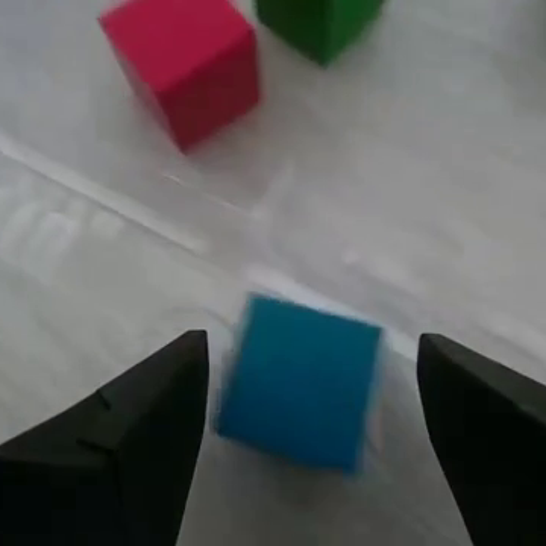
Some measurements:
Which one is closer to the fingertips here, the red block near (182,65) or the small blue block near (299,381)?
the small blue block

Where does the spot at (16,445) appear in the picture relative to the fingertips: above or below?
below

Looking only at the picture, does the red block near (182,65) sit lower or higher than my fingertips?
higher

